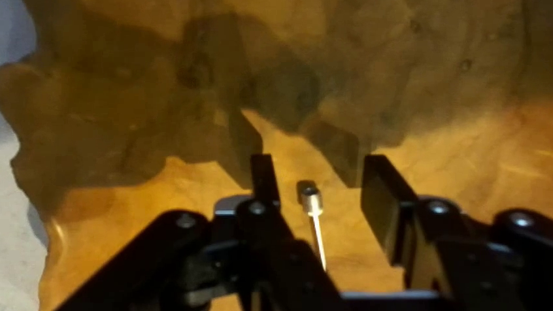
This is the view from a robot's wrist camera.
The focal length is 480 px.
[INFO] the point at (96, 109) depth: 13.4 centimetres
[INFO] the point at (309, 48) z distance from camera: 15.8 centimetres
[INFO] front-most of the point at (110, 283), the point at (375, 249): the point at (110, 283)
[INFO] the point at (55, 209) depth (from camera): 13.9 centimetres
